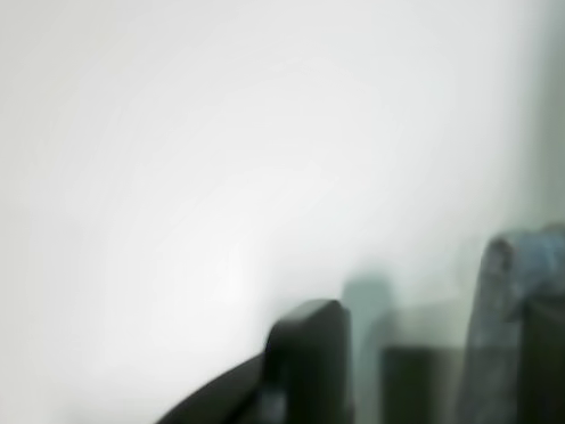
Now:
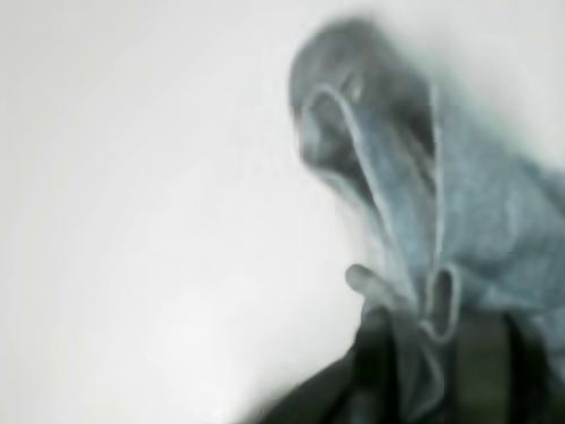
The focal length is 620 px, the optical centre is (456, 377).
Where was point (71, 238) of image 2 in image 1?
[58, 207]
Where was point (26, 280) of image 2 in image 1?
out of view
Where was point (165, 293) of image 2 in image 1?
[197, 297]
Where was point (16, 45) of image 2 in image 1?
out of view
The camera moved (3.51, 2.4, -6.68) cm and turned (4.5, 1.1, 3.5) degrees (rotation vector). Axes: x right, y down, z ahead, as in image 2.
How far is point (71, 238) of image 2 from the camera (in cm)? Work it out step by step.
In image 1: (58, 207)
Lens distortion: small
Corrected for the turn = (58, 207) rotated by (-4.5, -1.1, -3.5) degrees = (40, 281)
Parallax in y = 281 − 238 = 43 px
Pixels from centre = 281 − 377 = -96 px
Depth = (focal length × move down − pixels from centre × move ahead) ÷ parallax = (620 × 2.4 − (-96) × (-6.68)) ÷ 43 = (1488 − 641.28) ÷ 43 = 846.72 ÷ 43 = 19.7 cm
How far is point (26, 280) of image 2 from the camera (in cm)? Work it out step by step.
In image 1: out of view, so can't triangulate
Depth by eye ≈ 20.0 cm
